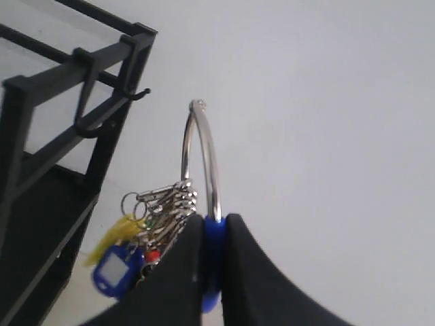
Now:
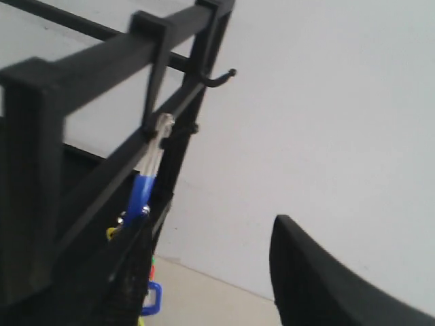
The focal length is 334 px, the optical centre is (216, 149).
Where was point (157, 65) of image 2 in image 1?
[87, 83]
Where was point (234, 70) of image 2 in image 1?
[148, 89]
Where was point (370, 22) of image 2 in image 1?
[255, 62]
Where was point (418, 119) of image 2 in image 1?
[290, 135]
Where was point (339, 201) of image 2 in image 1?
[238, 198]
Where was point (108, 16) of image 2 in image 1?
[49, 36]
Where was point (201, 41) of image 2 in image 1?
[125, 66]
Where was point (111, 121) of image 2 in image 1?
[45, 126]
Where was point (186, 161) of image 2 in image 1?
[113, 163]
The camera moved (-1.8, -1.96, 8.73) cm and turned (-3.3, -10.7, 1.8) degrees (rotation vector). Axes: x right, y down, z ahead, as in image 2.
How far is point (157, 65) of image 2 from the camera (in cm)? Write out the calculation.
Same point in image 1: (87, 83)
Lens distortion: small
Without the rotation = (87, 83) rotated by (3.3, 10.7, -1.8) degrees = (151, 70)
Disparity in x = 151 − 157 = -6 px, too small to triangulate
Estimated depth ≈ 13.6 cm
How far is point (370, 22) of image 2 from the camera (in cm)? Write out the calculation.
Same point in image 1: (255, 62)
Lens distortion: small
Without the rotation = (255, 62) rotated by (3.3, 10.7, -1.8) degrees = (318, 35)
Disparity in x = 318 − 370 = -52 px
Pixels from centre = 318 − 216 = 102 px
Depth = (focal length × move right − pixels from centre × move ahead) ÷ disparity = (334 × (-1.8) − 102 × 8.73) ÷ (-52) = (-601.2 − 890.46) ÷ (-52) = -1491.66 ÷ (-52) = 28.7 cm
